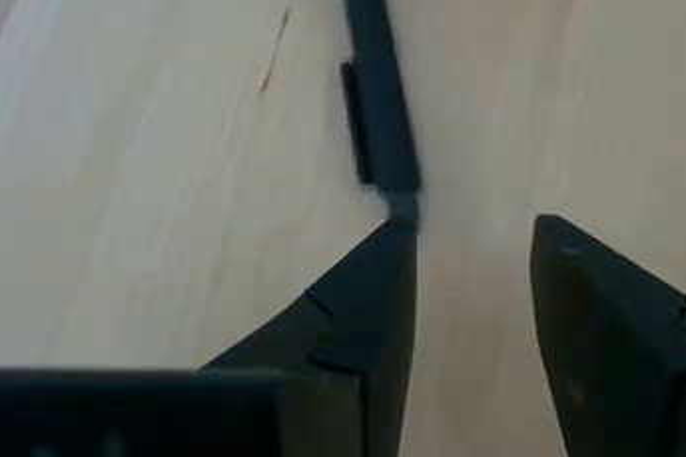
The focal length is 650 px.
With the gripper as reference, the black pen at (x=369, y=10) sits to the left.
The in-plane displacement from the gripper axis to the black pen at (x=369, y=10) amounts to 22 mm to the left and 31 mm up.
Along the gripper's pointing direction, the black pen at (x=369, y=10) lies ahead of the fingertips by 58 mm.
